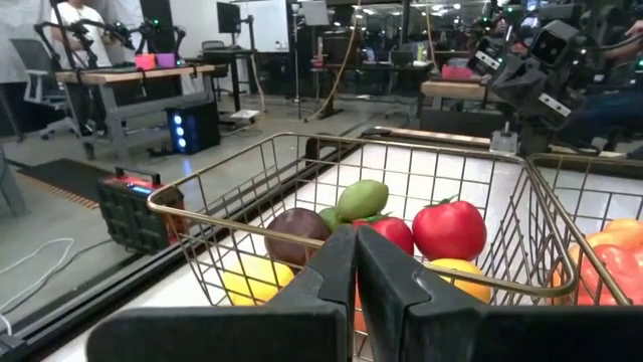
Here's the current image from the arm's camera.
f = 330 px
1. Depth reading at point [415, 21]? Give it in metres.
4.30 m
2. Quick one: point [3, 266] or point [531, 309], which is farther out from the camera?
Point [3, 266]
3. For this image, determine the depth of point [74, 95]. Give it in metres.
3.07 m
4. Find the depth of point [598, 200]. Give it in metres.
0.50 m
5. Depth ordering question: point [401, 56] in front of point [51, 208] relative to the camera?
Nope
